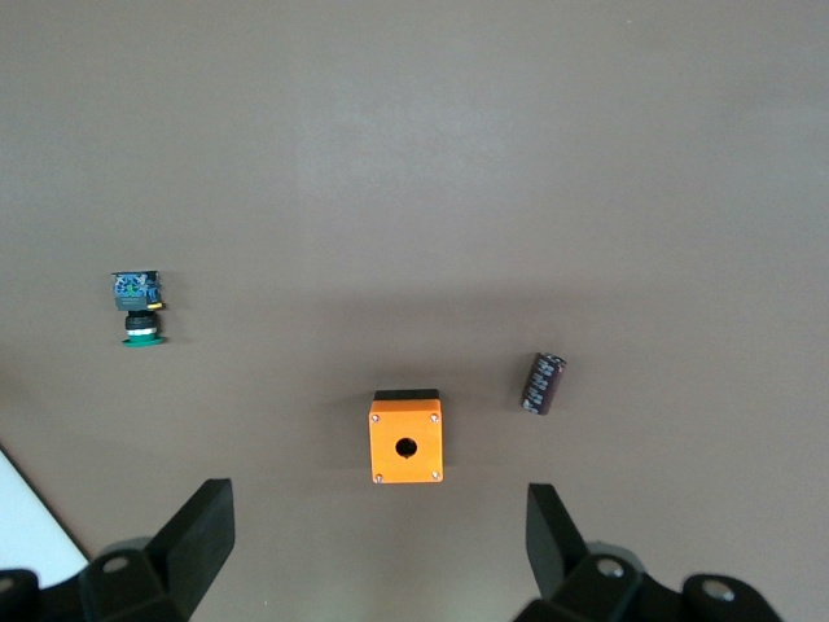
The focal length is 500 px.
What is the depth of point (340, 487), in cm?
58.2
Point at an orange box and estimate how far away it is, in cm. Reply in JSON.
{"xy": [404, 417], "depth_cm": 49.9}
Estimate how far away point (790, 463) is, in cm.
57.1
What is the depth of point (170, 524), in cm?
12.2
